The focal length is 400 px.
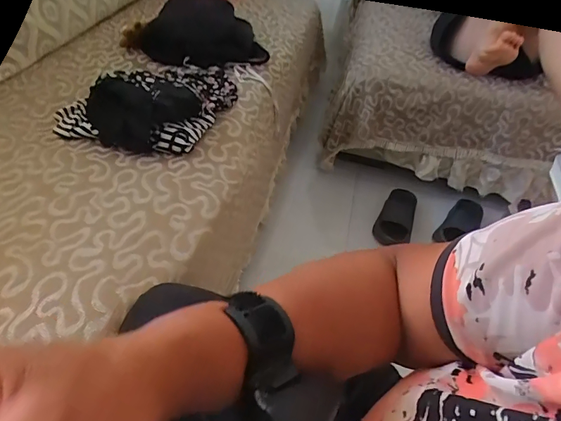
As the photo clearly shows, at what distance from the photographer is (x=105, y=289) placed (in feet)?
1.702

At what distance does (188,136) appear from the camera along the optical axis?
733mm

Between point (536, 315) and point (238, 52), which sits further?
point (238, 52)

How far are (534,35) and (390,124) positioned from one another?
0.356m

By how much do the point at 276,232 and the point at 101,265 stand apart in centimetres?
106.4

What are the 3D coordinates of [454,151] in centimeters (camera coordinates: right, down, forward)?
(45.5, -15.4, 105.3)

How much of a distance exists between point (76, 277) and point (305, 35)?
921 mm

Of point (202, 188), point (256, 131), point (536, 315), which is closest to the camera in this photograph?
point (536, 315)

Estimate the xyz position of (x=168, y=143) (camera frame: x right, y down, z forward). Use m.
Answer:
(-0.198, -0.118, 0.711)

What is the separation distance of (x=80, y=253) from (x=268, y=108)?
20.09 inches

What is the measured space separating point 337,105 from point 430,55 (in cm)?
36.2

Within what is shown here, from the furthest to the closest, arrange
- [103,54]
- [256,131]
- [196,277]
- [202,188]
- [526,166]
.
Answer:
[526,166], [103,54], [256,131], [202,188], [196,277]

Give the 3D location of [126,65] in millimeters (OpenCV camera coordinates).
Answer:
(-352, -331, 917)

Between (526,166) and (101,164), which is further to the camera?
(526,166)

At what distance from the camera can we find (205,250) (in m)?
0.635

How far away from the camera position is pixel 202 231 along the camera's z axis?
0.628 metres

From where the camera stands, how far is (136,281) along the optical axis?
1.778 ft

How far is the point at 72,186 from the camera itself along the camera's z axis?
637 mm

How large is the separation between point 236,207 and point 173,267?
19.9 cm

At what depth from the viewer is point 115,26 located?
104.7cm

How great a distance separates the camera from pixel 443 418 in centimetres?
23.3

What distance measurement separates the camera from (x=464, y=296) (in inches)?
9.99

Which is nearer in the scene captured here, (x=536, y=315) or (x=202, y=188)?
(x=536, y=315)
